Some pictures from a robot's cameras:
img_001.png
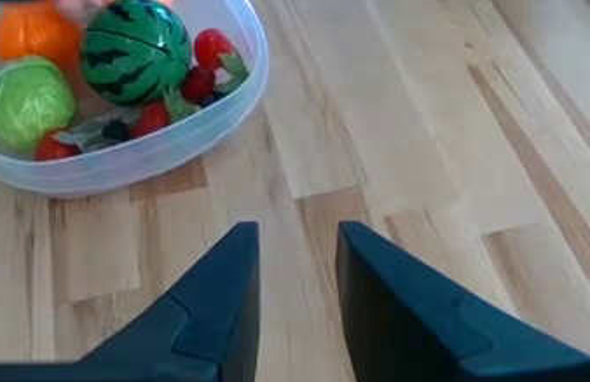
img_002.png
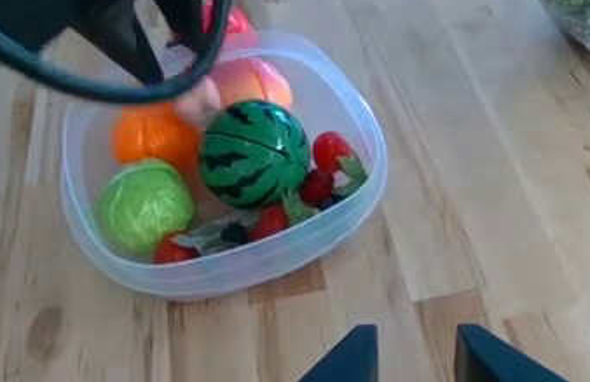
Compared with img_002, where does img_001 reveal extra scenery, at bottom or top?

bottom

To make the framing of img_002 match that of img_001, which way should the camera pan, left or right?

right

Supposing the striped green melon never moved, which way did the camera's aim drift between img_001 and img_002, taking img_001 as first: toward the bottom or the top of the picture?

the top

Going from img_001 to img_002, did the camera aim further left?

yes

